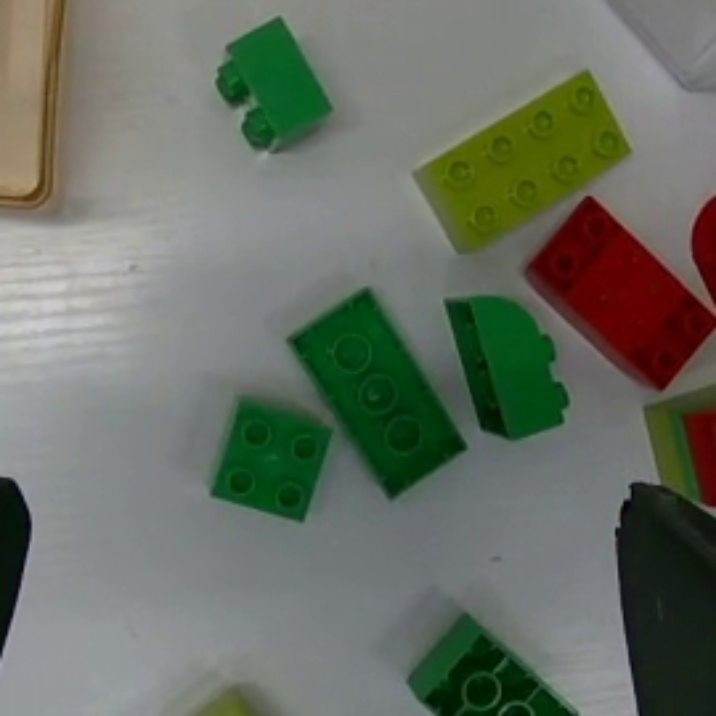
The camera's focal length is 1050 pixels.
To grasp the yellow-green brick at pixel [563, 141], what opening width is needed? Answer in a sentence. It's about 3.1 centimeters across.
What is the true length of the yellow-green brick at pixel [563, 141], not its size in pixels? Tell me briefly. Best guess, 6.6 centimeters.
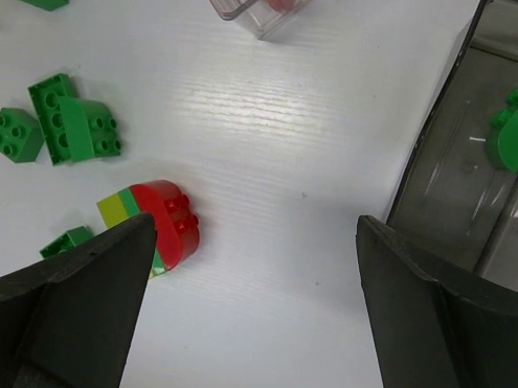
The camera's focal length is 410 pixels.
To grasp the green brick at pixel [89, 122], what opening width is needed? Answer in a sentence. It's about 3.5 centimeters across.
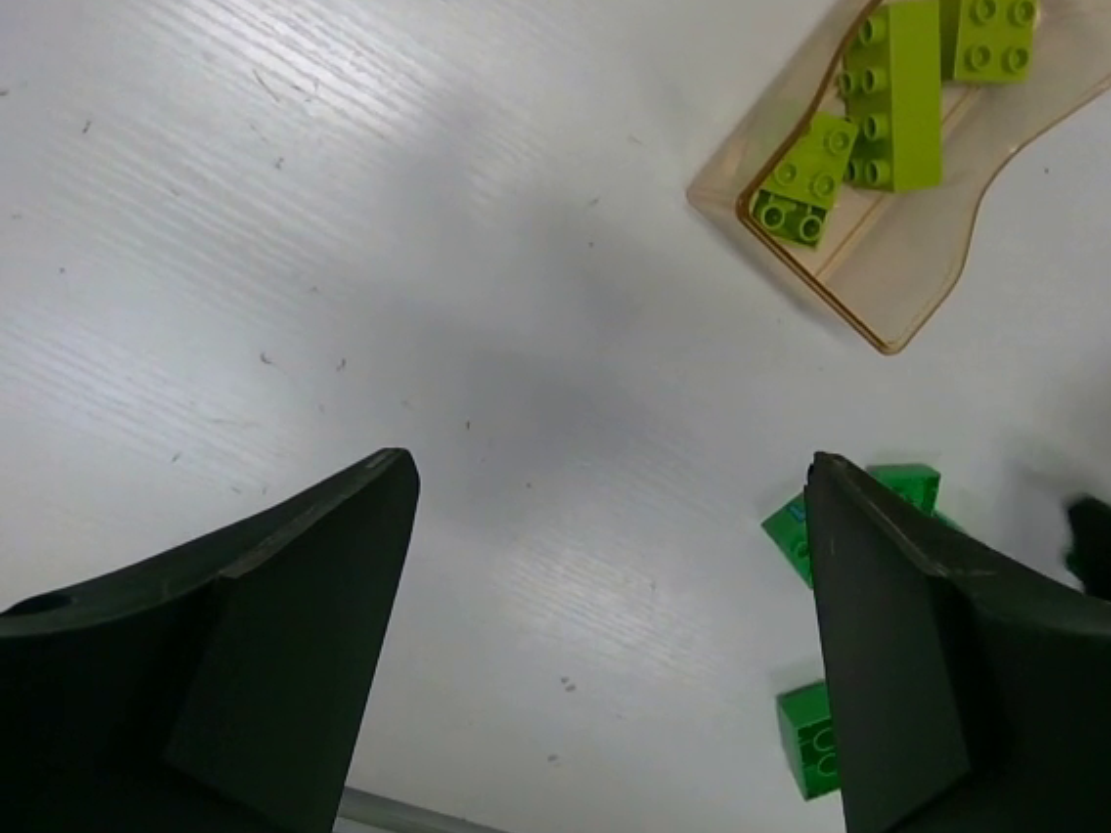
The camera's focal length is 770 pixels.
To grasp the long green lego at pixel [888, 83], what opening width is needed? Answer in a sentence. It's about 3.5 centimeters across.
